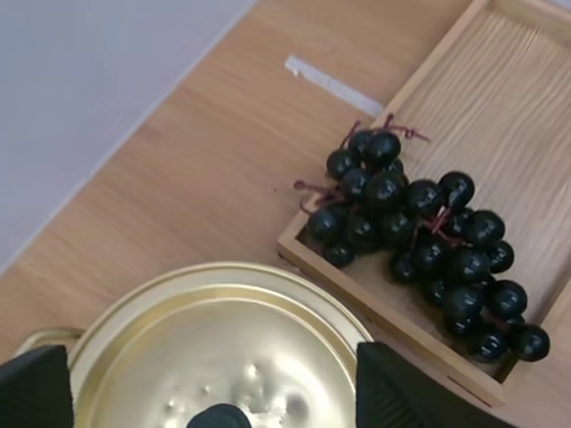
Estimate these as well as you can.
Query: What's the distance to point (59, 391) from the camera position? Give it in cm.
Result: 10.4
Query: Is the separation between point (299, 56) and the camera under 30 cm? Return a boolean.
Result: false
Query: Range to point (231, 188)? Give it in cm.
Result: 36.2
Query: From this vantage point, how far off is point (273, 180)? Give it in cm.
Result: 36.2
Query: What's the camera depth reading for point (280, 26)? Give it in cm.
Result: 41.5
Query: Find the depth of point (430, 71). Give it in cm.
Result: 36.5
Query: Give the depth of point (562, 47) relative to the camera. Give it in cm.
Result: 38.0
